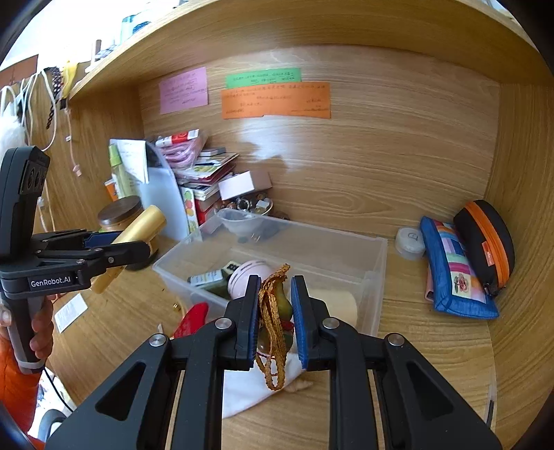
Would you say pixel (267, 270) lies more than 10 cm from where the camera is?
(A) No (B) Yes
(B)
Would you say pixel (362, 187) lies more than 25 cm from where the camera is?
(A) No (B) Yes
(B)
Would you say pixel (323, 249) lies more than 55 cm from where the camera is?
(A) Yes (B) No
(B)
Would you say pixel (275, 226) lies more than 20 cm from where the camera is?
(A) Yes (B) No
(A)
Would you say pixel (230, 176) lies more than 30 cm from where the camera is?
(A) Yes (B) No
(A)
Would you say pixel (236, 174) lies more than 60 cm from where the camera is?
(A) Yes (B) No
(B)
